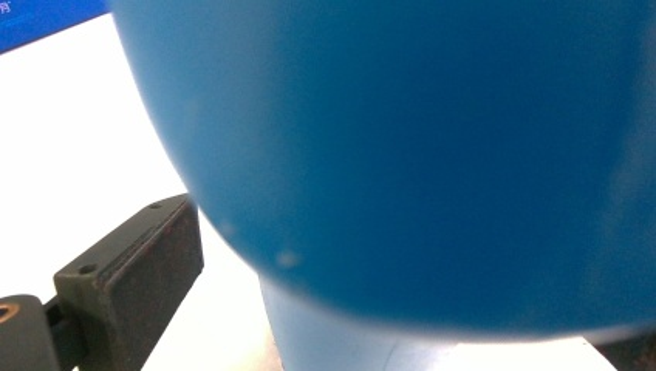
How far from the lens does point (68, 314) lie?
2.44 inches

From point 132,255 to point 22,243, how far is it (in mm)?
161

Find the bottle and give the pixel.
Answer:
[424,155]

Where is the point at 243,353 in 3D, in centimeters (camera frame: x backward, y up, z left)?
(-14.4, -7.2, 3.6)

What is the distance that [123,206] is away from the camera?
0.188 m

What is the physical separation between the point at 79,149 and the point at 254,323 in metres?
0.165

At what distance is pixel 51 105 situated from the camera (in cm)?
23.9

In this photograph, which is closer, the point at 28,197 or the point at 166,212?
the point at 166,212

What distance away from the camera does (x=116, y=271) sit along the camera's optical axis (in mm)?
62

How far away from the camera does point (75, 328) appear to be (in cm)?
6.1

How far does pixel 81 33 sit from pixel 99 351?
1.115 ft

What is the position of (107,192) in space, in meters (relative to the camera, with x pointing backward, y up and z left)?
(-0.194, -0.004, 0.128)

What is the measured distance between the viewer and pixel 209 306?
15.5 centimetres

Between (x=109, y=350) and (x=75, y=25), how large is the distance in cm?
35.7

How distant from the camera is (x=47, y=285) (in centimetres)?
16.1

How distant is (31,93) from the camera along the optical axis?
0.247m

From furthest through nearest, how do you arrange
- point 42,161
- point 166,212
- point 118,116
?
point 118,116
point 42,161
point 166,212

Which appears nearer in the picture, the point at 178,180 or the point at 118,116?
the point at 178,180
